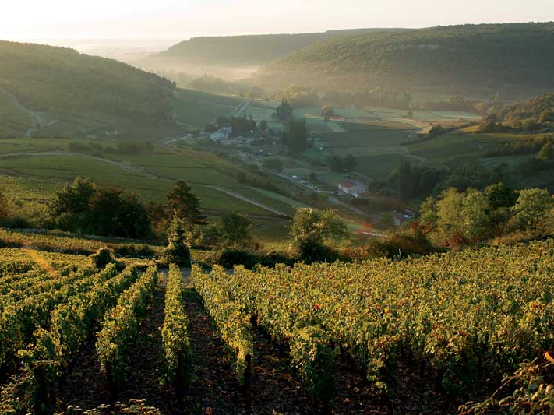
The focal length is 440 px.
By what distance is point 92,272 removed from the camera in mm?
33357

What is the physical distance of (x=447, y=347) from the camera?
573 inches

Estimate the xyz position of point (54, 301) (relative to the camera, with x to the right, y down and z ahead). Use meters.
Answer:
(-11.12, 4.72, 21.75)

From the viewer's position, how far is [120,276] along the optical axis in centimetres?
2943

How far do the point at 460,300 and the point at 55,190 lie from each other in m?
72.1

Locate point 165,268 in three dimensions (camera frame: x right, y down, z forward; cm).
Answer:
(-1097, 599, 4294)

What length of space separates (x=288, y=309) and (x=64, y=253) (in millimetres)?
33013

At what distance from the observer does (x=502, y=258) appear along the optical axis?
35.7 m

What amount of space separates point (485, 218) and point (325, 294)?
40.9 meters

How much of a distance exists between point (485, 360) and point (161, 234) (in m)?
49.2

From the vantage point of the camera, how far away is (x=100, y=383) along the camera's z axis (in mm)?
15721

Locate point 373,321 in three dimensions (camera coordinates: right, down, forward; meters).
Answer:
(3.75, 4.42, 17.07)

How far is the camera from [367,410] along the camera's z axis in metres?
14.3

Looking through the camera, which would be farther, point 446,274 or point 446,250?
point 446,250

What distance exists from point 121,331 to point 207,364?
12.3ft

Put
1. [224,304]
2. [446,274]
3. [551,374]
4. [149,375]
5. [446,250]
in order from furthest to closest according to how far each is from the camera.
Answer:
[446,250], [446,274], [224,304], [149,375], [551,374]

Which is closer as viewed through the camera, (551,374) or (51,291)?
(551,374)

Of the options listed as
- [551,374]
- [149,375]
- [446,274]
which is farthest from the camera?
[446,274]

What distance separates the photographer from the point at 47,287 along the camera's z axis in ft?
83.3

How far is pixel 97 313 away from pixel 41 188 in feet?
212

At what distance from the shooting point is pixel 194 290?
32.3 meters

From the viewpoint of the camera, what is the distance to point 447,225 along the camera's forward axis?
216 feet

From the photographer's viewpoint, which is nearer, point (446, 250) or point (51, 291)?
point (51, 291)
